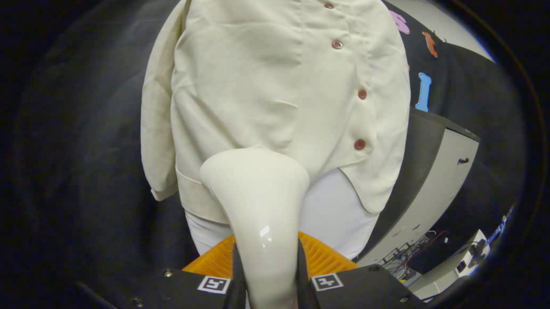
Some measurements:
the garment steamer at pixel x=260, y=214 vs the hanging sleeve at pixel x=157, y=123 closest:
The garment steamer
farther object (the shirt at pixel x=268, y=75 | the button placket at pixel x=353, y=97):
The button placket
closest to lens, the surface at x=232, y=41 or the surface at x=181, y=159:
The surface at x=232, y=41
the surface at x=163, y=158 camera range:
18.5 centimetres
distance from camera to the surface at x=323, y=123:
18.2 centimetres
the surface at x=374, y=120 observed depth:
19.9 centimetres
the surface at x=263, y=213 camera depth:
11.3 centimetres
